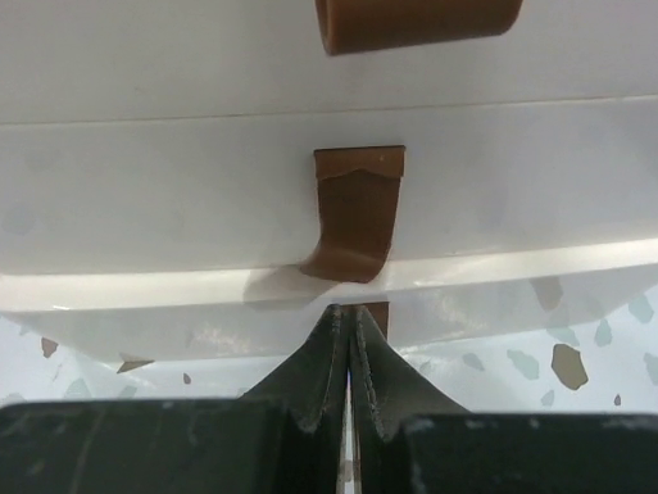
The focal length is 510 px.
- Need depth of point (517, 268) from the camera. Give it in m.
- around 0.167 m
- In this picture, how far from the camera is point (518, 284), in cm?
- around 17.2 cm
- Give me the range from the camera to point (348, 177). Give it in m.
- around 0.110 m
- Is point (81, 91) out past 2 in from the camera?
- yes
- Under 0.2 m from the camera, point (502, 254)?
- yes
